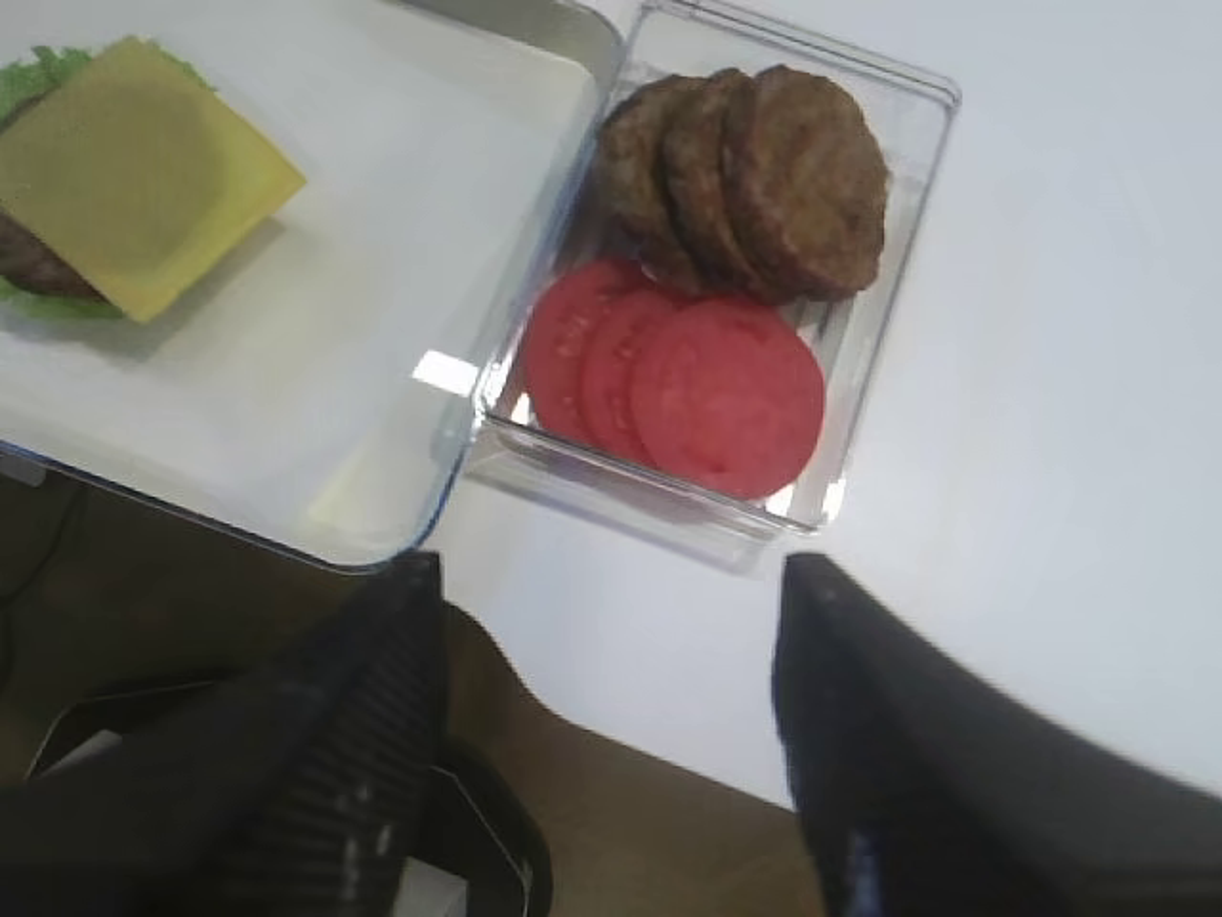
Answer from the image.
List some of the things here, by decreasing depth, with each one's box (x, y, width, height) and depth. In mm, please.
1. clear plastic container: [475, 0, 484, 564], 399 mm
2. green lettuce leaf: [0, 46, 214, 273], 374 mm
3. white tray: [0, 0, 601, 565], 372 mm
4. brown burger patty: [724, 67, 164, 231], 362 mm
5. red tomato slice: [632, 300, 193, 199], 361 mm
6. red tomato slice: [580, 290, 98, 174], 357 mm
7. red tomato slice: [523, 258, 128, 185], 357 mm
8. yellow cheese slice: [0, 38, 304, 283], 347 mm
9. brown burger patty: [594, 76, 111, 218], 347 mm
10. brown burger patty: [664, 69, 121, 233], 345 mm
11. brown burger patty: [0, 97, 105, 205], 336 mm

